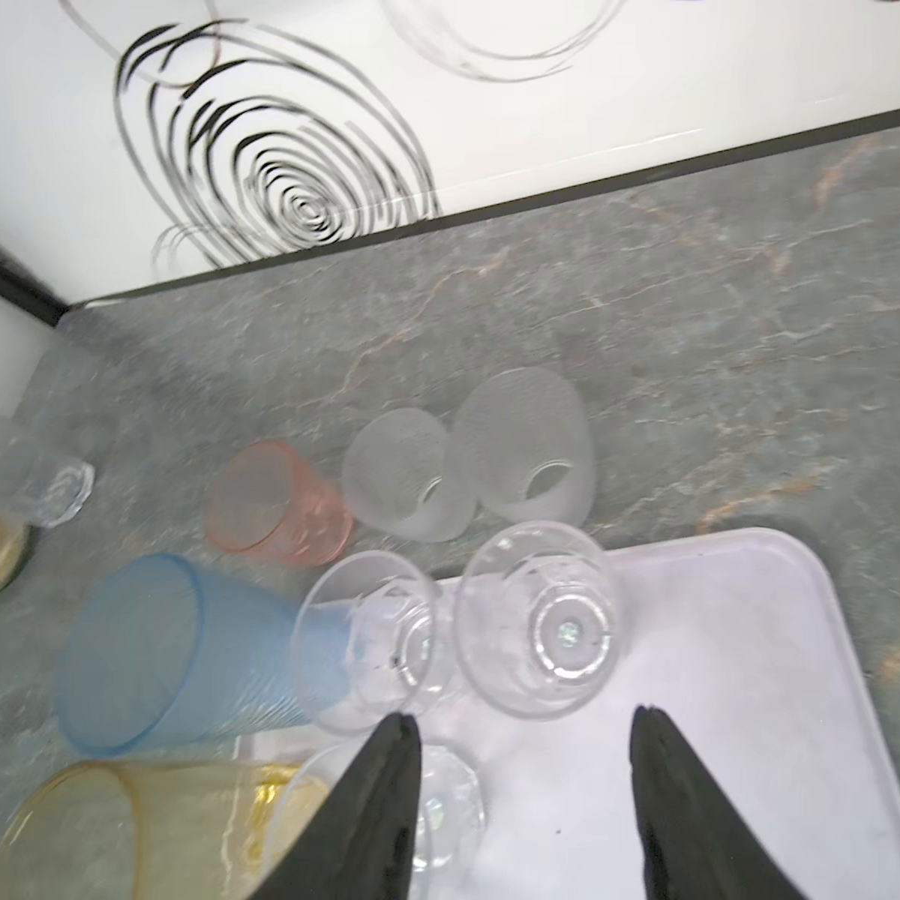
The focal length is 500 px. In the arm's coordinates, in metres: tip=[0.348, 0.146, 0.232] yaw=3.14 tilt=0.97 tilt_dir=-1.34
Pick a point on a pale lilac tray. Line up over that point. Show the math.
Pale lilac tray: at (740, 654)
Where the gripper would land: (645, 723)
Offset right in the image ≈ 0.056 m
Offset up in the image ≈ 0.032 m
Image right, in the arm's axes = (cos(yaw), sin(yaw)) = (cos(3.14), sin(3.14)) = (-1.000, 0.002)
Image up, in the arm's axes = (-sin(yaw), cos(yaw)) = (-0.002, -1.000)
Move = offset right × image right + offset up × image up = 0.056 × (-1.000, 0.002) + 0.032 × (-0.002, -1.000) = (-0.056, -0.032) m
Goal = tip + move = (0.348, 0.146) + (-0.056, -0.032) = (0.292, 0.114) m
Distance to move = √((-0.056)² + (-0.032)²) = 0.064 m
Lined up before moving (within 0.02 m)? 0.064 ≥ 0.02, so no
